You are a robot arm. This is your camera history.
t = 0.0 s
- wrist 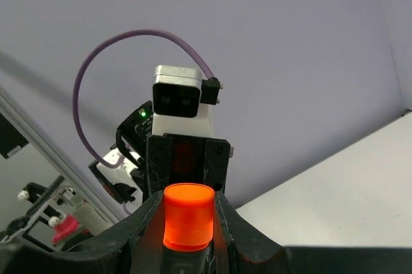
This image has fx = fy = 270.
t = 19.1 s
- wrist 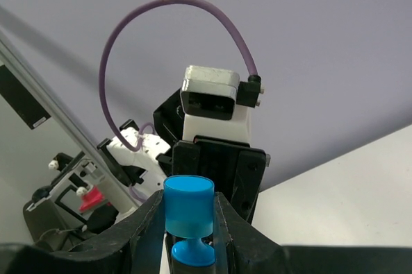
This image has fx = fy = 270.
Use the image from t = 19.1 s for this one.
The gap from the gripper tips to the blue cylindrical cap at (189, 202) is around 1.8 centimeters.
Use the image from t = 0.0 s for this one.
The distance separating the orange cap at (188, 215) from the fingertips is 1.4 centimeters.
